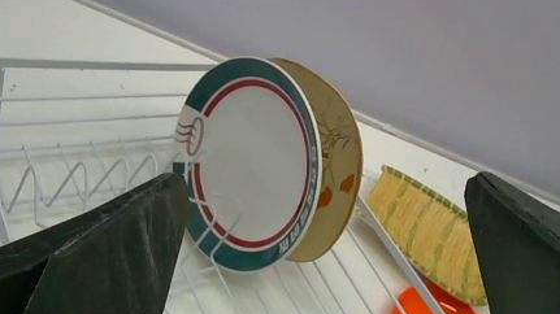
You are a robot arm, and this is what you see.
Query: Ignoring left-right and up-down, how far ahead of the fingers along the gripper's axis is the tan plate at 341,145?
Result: 7.8 inches
